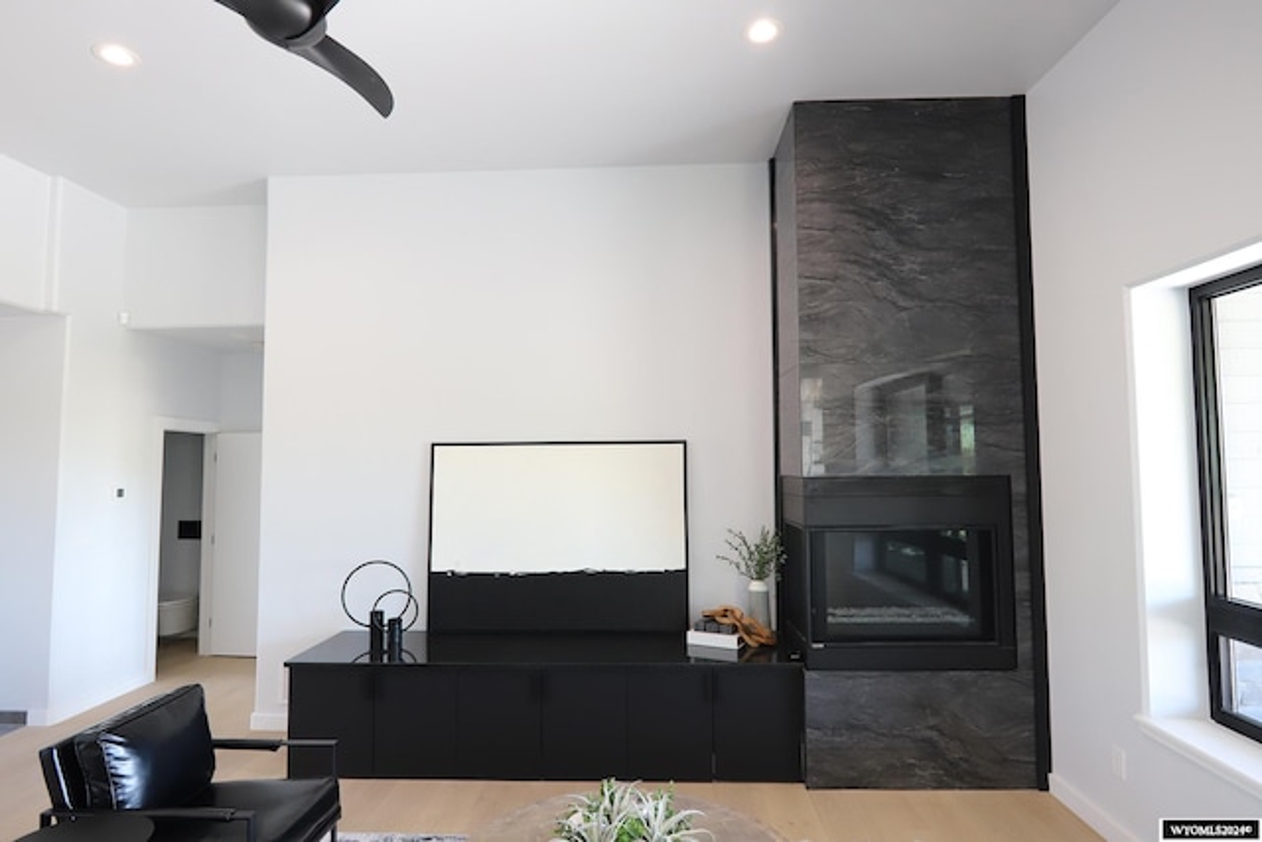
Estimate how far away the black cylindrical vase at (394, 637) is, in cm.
351.0
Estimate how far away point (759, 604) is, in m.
3.744
